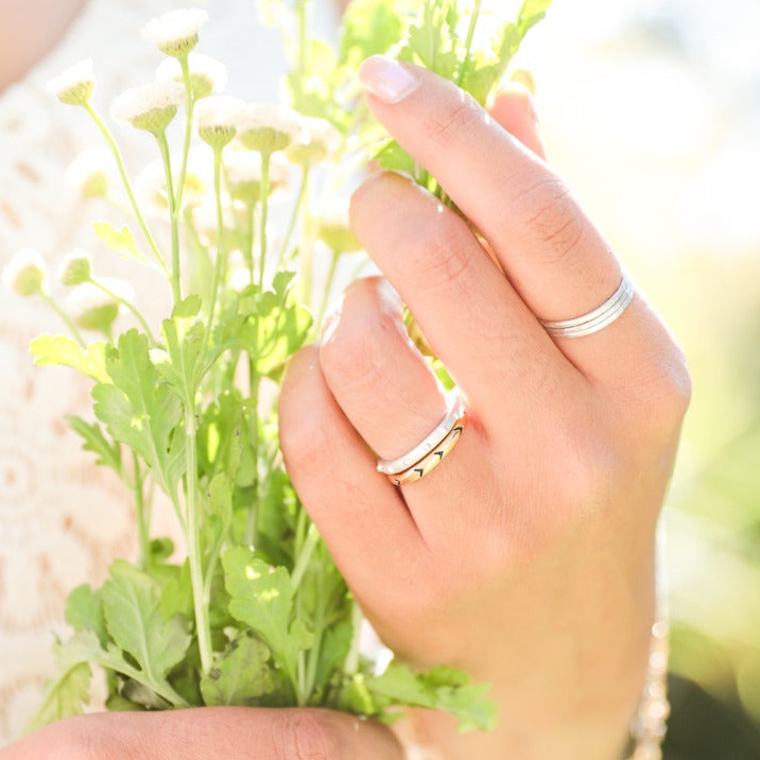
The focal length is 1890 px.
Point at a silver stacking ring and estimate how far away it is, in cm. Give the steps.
Position in the image: (594, 315)
Edges: (553, 335), (635, 291)
Size in the image = √((635 - 553)² + (335 - 291)²) = 93 px
Actual size ≈ 1.6 cm
Depth = focal length · actual size / size in the image = 1890 · 1.6 / 93 = 32.5 cm
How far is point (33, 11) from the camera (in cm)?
45.3
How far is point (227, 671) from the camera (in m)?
0.35
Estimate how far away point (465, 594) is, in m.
0.36
